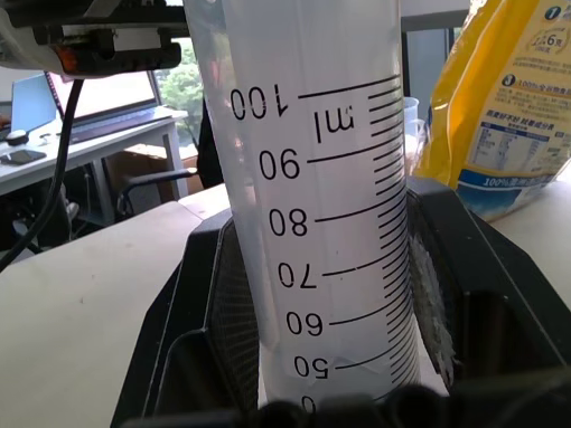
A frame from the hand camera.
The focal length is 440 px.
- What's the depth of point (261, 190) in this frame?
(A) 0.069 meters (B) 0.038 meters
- A
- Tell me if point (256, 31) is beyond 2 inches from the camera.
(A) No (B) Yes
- B
